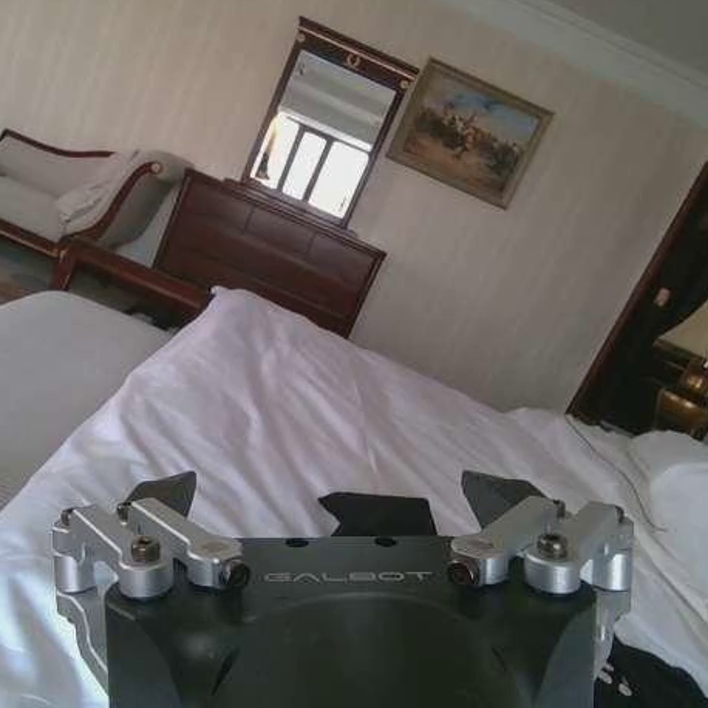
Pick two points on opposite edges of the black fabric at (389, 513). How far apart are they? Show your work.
Physical size ≈ 12.1 cm
Opposite edges: (331, 513), (430, 513)
Size in the image = 430 − 331 = 99 px
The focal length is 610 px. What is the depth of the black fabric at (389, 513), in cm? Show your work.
Depth = focal length × physical size ÷ size in the image = 610 × 12.1 ÷ 99 = 74.6 cm
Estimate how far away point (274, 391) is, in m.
1.130
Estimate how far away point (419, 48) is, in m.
3.472
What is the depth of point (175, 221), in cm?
324.7
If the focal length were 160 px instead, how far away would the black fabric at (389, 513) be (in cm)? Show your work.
Depth = focal length × physical size ÷ size in the image = 160 × 12.1 ÷ 99 = 19.6 cm
